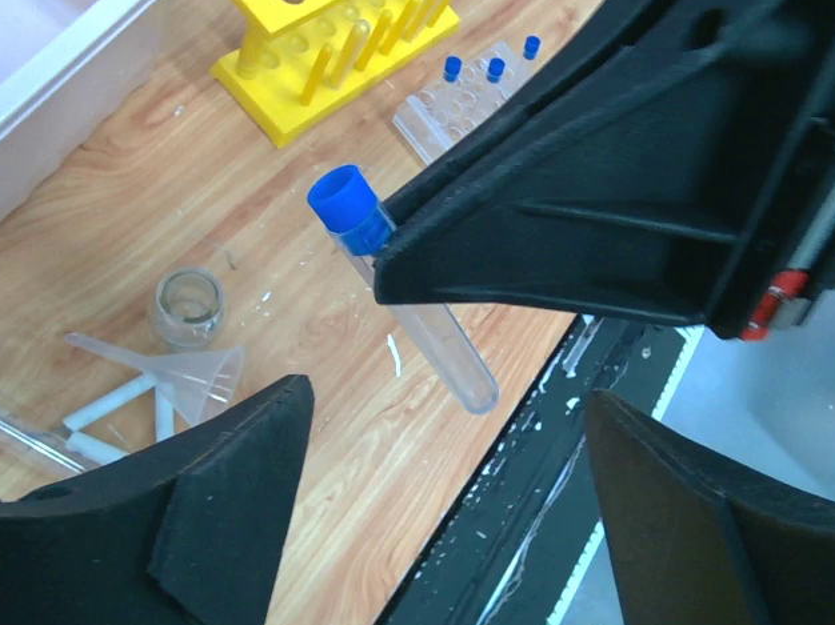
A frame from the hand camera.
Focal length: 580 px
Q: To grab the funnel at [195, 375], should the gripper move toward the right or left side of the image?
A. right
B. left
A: B
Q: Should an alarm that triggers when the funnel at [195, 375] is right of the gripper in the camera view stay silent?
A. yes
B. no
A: A
